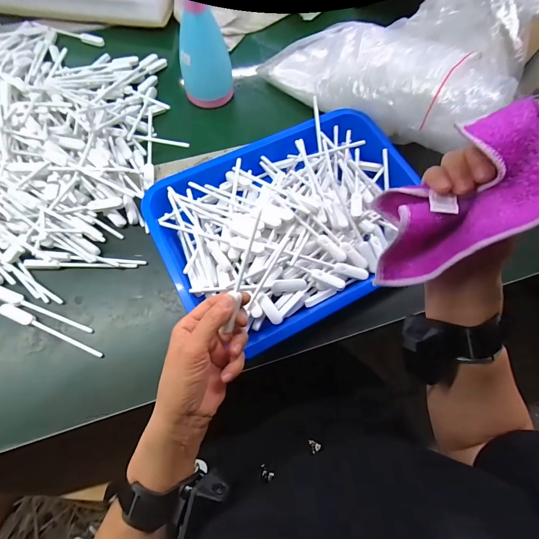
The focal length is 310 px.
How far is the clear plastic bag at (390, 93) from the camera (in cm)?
48.0
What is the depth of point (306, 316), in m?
0.41
